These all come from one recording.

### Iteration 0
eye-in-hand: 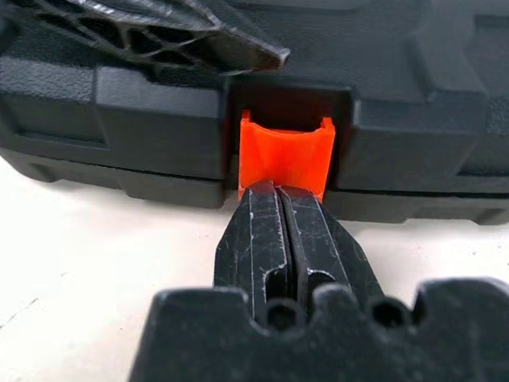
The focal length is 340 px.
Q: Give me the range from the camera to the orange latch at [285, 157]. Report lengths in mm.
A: 104
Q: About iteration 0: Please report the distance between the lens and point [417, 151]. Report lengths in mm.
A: 101
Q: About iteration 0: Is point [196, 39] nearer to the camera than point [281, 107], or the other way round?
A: point [196, 39]

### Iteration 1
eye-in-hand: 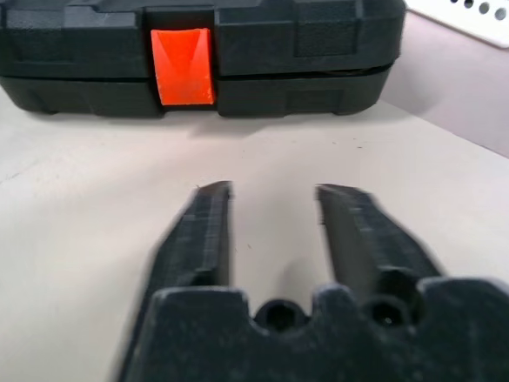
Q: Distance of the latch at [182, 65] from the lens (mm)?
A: 172
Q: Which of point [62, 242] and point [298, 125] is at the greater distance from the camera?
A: point [298, 125]
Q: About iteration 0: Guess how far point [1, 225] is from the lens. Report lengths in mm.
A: 136
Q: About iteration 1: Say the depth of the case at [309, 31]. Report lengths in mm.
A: 163
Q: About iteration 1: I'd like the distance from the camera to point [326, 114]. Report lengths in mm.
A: 210
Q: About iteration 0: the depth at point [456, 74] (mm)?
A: 100
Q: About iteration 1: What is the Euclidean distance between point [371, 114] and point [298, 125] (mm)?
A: 48
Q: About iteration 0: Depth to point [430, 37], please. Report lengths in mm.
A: 110
